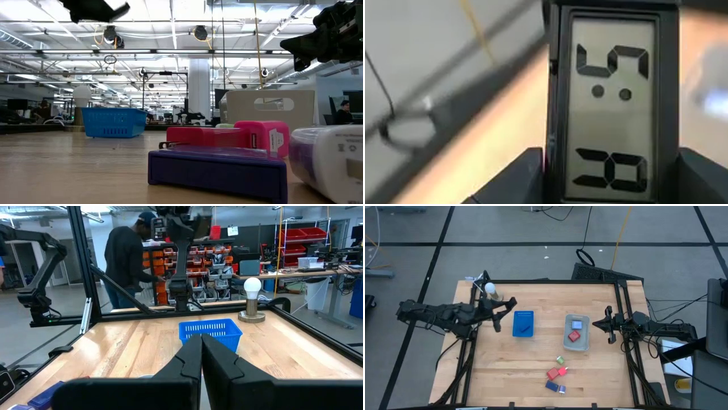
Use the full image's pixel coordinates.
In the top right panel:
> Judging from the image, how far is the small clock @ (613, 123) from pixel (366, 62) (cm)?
around 247.8 cm
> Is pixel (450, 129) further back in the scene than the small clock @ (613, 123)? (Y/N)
Y
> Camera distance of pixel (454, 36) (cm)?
around 240.2 cm
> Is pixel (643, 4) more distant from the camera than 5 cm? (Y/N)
Y
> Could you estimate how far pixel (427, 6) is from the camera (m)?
around 2.755 m
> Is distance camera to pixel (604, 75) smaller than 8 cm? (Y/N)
N
